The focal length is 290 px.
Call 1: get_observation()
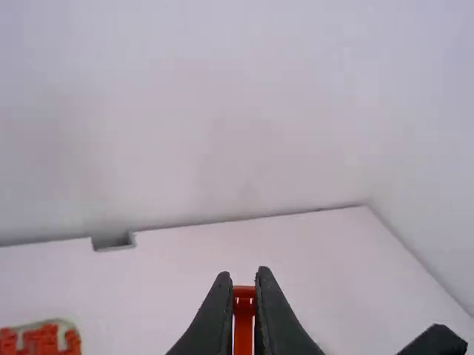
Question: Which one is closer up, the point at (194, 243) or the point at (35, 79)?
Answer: The point at (35, 79)

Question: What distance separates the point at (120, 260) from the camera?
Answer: About 45.1 cm

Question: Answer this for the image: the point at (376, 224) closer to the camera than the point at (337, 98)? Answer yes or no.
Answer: No

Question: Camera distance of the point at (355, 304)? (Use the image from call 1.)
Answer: About 60.2 cm

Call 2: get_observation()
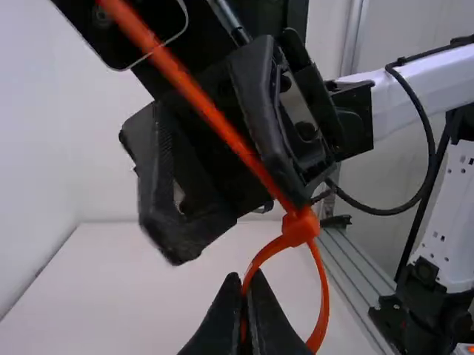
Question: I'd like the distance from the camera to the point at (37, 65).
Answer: About 68.8 cm

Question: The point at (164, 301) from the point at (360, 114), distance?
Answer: About 54.0 cm

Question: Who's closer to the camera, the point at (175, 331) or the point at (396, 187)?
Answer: The point at (175, 331)

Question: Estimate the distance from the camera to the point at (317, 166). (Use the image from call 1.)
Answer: About 68.8 cm

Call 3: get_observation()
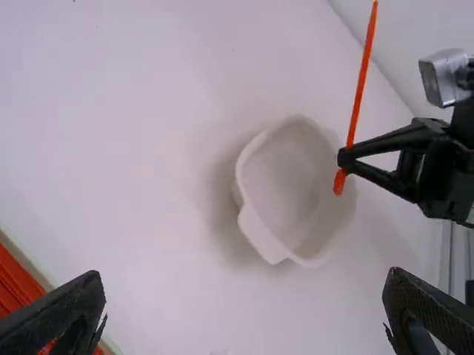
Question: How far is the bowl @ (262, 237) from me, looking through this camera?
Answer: About 26.0 cm

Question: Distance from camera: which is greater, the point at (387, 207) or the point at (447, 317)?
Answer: The point at (387, 207)

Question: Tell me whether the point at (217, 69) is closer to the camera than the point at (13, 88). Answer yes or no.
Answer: No

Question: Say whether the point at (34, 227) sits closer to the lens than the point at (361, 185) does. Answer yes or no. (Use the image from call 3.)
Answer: Yes

